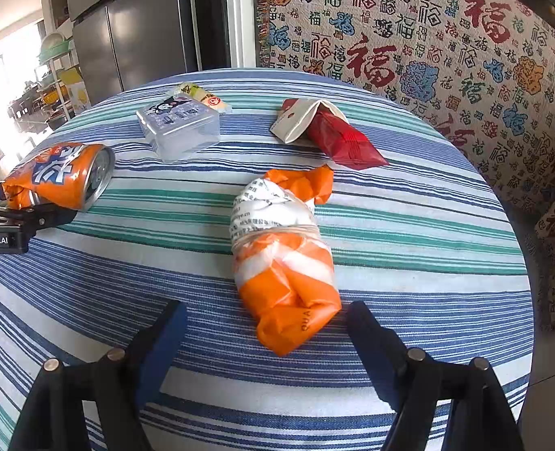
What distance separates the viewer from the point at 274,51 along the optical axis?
501mm

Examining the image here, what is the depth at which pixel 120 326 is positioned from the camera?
10.1cm

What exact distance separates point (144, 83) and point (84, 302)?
872 mm

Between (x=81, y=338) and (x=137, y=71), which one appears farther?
(x=137, y=71)

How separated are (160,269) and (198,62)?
0.656m

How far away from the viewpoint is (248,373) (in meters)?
0.093

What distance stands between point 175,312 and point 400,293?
0.112m

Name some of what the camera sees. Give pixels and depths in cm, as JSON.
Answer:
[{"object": "counter", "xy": [411, 239], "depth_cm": 14.5}]

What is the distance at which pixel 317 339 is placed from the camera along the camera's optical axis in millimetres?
104

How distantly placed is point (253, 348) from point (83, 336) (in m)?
0.094

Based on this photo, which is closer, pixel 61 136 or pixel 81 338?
pixel 81 338

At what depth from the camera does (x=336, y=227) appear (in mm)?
148

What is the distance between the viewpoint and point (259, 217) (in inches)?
4.63

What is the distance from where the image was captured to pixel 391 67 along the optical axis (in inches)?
16.50

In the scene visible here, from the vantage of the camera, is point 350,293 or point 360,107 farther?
point 360,107

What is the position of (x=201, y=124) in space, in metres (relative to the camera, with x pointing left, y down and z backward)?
(0.061, -0.082, -0.184)

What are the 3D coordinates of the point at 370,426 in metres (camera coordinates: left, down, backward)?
(-0.042, 0.086, -0.076)

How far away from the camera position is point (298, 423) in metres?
0.079
